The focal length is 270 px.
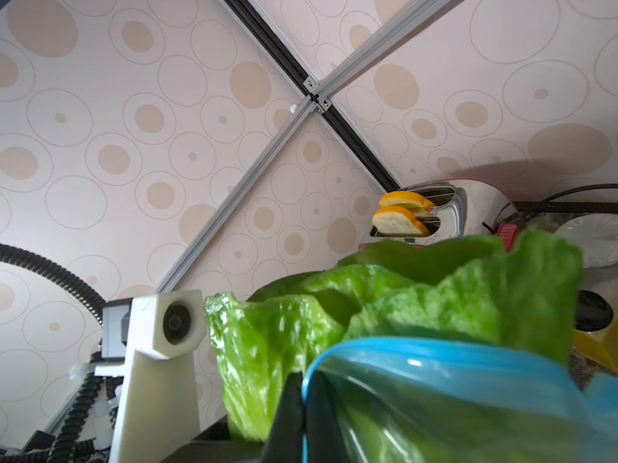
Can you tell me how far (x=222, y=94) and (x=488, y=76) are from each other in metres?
0.551

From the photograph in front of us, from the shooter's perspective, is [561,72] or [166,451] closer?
[166,451]

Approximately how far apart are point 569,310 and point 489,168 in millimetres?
630

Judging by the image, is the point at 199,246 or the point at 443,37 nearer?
the point at 443,37

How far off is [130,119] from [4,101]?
20.2 cm

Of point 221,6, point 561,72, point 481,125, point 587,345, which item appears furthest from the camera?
point 221,6

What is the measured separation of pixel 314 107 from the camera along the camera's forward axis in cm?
72.7

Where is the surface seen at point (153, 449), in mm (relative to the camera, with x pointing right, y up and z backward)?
(-77, -100, -132)

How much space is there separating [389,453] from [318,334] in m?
0.034

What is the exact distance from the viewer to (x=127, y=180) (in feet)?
1.948

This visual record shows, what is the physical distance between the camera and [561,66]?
0.379 metres

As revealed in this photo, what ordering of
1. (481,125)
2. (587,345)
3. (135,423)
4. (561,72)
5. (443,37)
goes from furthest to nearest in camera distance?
(481,125)
(443,37)
(561,72)
(587,345)
(135,423)

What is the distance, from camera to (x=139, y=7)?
1.875 feet

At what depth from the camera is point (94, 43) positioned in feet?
1.792

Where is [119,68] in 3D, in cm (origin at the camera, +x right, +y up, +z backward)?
(-40.3, 32.2, -56.8)

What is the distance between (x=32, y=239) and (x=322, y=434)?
2.401ft

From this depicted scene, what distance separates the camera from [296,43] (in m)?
0.652

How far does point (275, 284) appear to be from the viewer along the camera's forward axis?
0.110 metres

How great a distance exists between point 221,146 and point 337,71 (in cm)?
31.6

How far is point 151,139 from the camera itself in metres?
0.605

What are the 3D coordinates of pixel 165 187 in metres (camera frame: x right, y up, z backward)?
(-0.335, 0.096, -0.626)

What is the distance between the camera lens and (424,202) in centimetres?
47.3

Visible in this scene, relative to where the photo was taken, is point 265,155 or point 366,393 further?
point 265,155
